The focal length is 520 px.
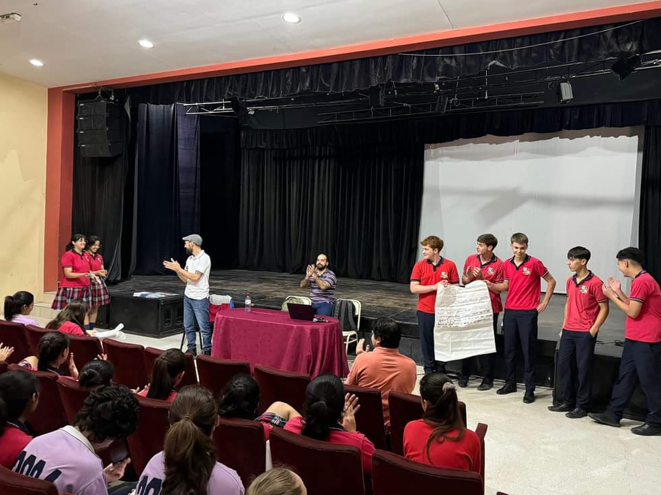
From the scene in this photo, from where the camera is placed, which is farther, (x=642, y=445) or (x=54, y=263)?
(x=54, y=263)

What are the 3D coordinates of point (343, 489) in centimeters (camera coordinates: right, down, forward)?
(5, 90, 196)

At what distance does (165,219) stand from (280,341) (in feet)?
22.4

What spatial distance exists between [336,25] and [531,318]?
326 centimetres

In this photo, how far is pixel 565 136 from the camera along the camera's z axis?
8924 millimetres

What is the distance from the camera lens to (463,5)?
14.4ft

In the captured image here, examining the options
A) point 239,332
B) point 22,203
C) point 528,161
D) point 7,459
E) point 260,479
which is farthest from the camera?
point 528,161

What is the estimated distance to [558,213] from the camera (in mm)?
9039

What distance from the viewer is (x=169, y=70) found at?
22.0ft

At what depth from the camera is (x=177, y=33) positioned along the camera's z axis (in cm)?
527

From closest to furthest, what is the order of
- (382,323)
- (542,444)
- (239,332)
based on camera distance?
1. (382,323)
2. (542,444)
3. (239,332)

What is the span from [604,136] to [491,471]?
23.4 ft

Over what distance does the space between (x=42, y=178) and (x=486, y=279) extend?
659 cm

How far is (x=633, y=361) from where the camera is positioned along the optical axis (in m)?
4.03

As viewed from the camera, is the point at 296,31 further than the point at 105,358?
Yes

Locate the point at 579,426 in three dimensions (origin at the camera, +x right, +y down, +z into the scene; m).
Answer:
(1.95, 1.41, 4.13)

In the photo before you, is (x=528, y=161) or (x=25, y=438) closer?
(x=25, y=438)

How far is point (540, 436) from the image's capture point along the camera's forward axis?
12.9ft

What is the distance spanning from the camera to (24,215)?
7.61 meters

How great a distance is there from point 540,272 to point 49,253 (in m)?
6.90

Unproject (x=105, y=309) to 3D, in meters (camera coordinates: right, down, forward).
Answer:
(-3.19, 0.88, 7.44)

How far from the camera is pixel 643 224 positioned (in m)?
8.49

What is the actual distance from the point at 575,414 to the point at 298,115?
26.6 feet
